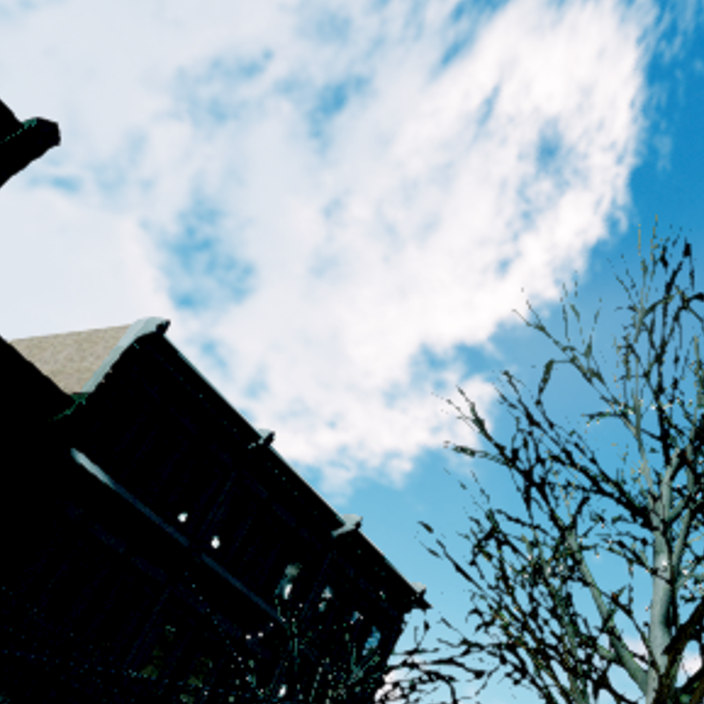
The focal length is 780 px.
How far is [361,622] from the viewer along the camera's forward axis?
94.9 ft

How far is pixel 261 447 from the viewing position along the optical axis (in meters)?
25.2

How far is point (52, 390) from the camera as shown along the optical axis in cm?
1967

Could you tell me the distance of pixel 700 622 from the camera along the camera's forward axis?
18.8ft

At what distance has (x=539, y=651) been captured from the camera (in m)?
6.01
